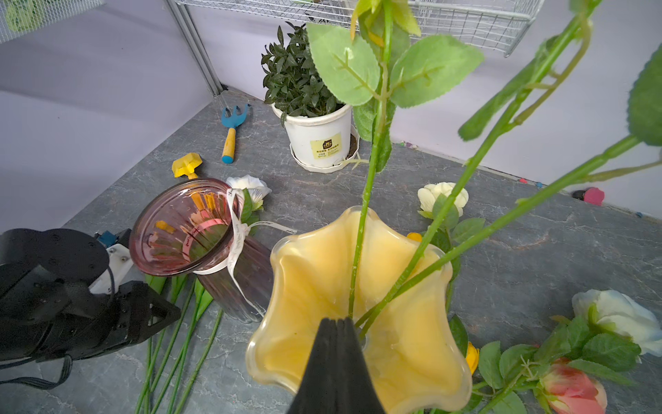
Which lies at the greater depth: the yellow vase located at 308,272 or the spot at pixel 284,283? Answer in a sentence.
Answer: The yellow vase located at 308,272 is further.
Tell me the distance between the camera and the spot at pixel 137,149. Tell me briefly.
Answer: 618 mm from the camera.
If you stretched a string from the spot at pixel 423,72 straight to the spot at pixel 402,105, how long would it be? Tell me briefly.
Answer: roughly 19 mm
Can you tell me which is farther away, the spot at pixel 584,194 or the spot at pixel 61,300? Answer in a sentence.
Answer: The spot at pixel 584,194 is the more distant one.
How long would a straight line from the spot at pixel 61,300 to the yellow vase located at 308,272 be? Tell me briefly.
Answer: Straight line: 205 mm.
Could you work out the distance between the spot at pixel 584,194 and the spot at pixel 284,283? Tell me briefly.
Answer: Close to 591 mm.
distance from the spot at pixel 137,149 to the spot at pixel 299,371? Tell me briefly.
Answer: Roughly 723 mm in a straight line.
